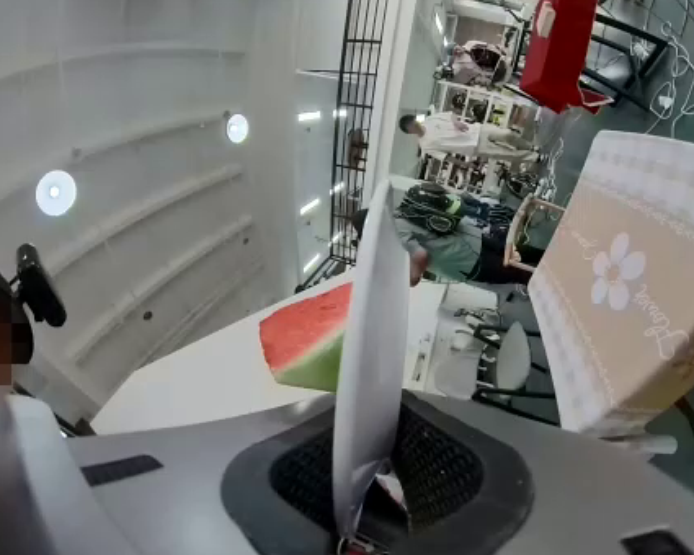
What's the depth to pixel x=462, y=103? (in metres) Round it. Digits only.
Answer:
3.6
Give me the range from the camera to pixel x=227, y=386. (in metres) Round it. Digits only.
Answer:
2.4
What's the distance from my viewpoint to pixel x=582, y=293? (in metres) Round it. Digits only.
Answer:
0.5
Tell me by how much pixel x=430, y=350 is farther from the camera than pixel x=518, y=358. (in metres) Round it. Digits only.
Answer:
1.5
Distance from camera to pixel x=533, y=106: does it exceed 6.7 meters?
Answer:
No
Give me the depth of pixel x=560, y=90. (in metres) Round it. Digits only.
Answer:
0.8
